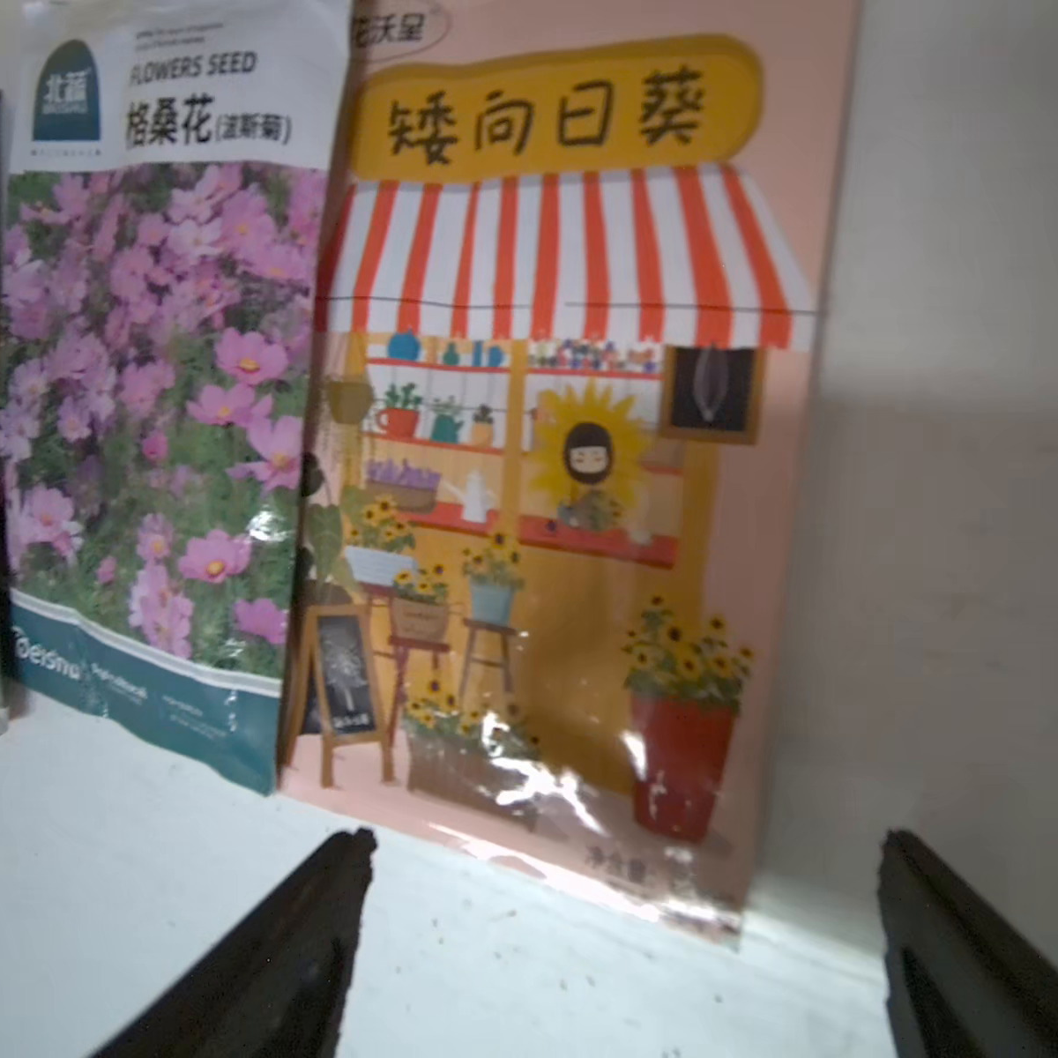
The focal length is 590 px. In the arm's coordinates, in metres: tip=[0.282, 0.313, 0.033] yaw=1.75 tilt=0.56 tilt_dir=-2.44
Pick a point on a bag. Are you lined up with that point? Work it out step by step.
Bag: pixel (181, 100)
Going straight down, the gripper lands at: (651, 805)
Error right in the picture ≈ -0.106 m
Error up in the picture ≈ 0.139 m
Picture right, in the arm's axes = (cos(yaw), sin(yaw)) = (cos(1.75), sin(1.75)) = (-0.178, 0.984)
Picture up, in the arm's axes = (-sin(yaw), cos(yaw)) = (-0.984, -0.178)
Move = error right × picture right + error up × picture up = -0.106 × (-0.178, 0.984) + 0.139 × (-0.984, -0.178) = (-0.118, -0.129) m
Goal = tip + move = (0.282, 0.313) + (-0.118, -0.129) = (0.164, 0.184) m
Distance to move = √((-0.118)² + (-0.129)²) = 0.175 m
Lined up (within 0.02 m)? 0.175 ≥ 0.02, so no
